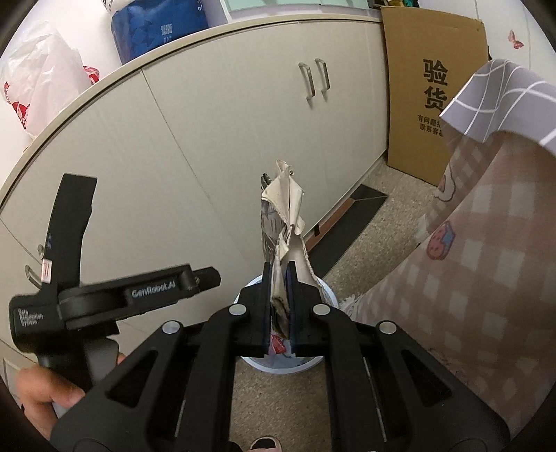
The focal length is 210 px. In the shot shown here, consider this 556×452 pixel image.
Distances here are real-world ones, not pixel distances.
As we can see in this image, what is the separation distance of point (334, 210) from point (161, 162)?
71.6 centimetres

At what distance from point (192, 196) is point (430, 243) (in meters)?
0.412

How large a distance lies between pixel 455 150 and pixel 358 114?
61.9 cm

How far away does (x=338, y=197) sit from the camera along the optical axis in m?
0.849

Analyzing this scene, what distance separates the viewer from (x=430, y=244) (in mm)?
101

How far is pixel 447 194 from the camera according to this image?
0.656 ft

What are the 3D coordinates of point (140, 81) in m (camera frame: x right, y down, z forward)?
(-0.223, -0.214, 0.240)

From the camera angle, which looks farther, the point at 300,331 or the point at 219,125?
the point at 219,125

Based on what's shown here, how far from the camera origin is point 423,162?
0.847 meters

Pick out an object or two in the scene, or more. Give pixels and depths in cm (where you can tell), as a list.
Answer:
- cupboard (215, 146): 40.1 cm
- floor (375, 243): 76.9 cm
- bin (328, 296)
- folded newspaper (282, 223): 12.1 cm

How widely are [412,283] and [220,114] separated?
0.407 metres

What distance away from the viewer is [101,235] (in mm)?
296

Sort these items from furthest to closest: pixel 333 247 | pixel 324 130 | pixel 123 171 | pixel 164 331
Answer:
pixel 333 247 > pixel 324 130 > pixel 123 171 > pixel 164 331

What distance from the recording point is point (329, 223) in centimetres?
87.5

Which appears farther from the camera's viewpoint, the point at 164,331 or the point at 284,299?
the point at 284,299

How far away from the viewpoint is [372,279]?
682 mm

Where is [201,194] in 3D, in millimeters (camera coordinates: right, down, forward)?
(-162, -41, 427)

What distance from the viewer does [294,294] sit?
0.092m
